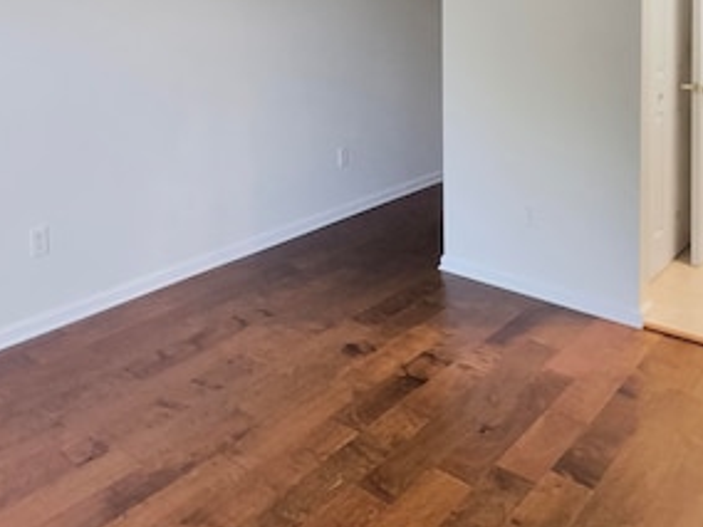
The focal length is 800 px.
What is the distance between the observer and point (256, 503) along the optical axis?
8.06 ft

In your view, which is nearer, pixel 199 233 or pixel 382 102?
pixel 199 233

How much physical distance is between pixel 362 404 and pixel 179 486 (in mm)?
787

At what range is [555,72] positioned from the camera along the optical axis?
12.4 feet

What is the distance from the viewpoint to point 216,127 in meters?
4.34

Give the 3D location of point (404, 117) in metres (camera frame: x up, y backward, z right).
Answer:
(1.08, -5.79, 0.37)

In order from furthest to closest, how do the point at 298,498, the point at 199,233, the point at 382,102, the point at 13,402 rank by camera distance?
the point at 382,102 → the point at 199,233 → the point at 13,402 → the point at 298,498

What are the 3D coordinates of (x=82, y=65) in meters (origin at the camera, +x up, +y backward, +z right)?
(0.93, -3.59, -1.26)

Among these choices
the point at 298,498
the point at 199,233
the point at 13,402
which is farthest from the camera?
the point at 199,233

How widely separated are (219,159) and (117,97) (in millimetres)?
775

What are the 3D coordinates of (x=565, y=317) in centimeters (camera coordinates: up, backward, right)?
(-24, -386, 99)

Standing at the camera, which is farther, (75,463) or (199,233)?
(199,233)

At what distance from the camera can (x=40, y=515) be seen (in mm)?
2391

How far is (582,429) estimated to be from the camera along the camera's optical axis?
2881 mm

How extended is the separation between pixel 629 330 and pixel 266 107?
7.60 ft

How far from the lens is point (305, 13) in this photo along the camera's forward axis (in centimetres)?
478

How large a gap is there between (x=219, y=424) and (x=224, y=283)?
1.46 metres

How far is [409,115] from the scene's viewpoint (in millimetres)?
5840

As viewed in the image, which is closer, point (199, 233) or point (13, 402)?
point (13, 402)

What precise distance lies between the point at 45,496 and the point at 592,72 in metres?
2.86

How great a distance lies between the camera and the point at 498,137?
4.06 meters

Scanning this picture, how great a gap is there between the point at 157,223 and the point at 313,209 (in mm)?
1288

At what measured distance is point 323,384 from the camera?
3.19 m
